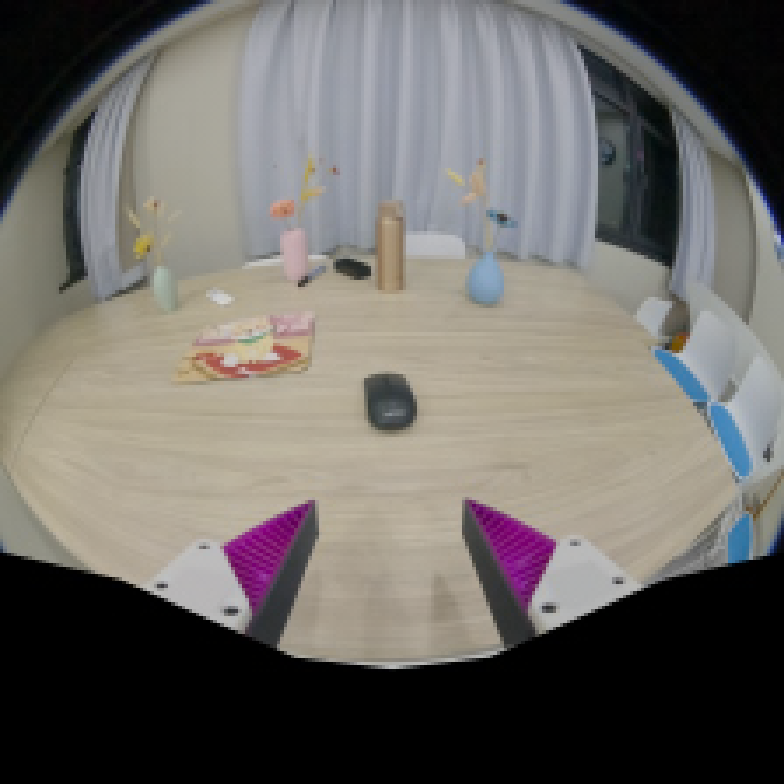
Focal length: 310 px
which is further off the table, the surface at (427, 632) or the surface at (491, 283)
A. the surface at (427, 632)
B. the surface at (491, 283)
B.
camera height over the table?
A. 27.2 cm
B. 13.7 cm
A.
